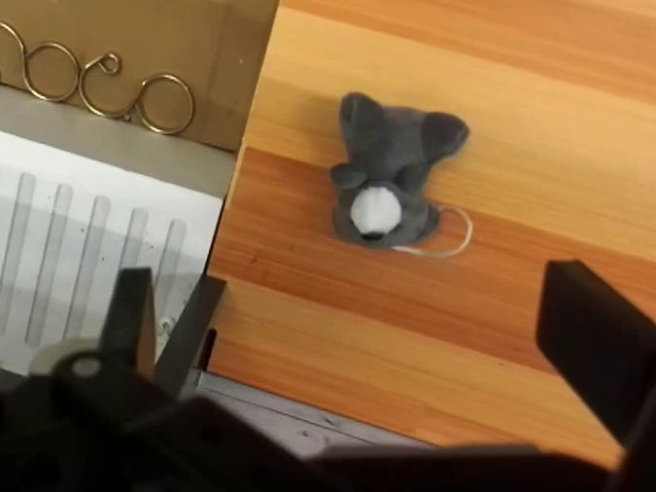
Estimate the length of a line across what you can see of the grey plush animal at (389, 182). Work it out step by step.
Physical size ≈ 5.8 cm
Endpoints: (374, 248), (407, 107)
Size in the image = sqrt((407 - 374)^2 + (248 - 107)^2) = 145 px
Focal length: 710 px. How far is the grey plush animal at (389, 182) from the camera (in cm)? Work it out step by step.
Distance = focal length * physical size / size in the image = 710 * 5.8 / 145 = 28.4 cm
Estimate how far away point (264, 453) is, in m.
0.087
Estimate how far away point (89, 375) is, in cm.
11.1
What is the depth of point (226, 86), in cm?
41.5
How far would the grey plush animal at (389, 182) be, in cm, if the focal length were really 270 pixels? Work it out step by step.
Distance = focal length * physical size / size in the image = 270 * 5.8 / 145 = 10.8 cm
